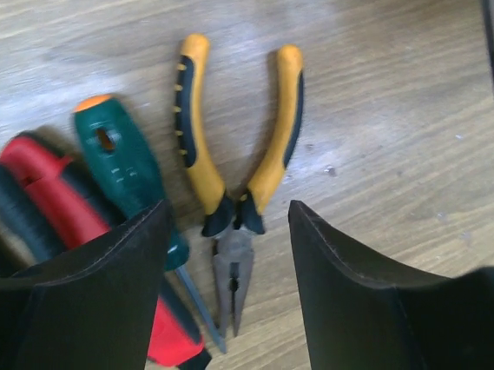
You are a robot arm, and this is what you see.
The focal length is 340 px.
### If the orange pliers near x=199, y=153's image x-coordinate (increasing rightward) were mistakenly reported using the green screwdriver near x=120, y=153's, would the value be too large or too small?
too small

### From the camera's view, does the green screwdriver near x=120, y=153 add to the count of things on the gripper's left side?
yes

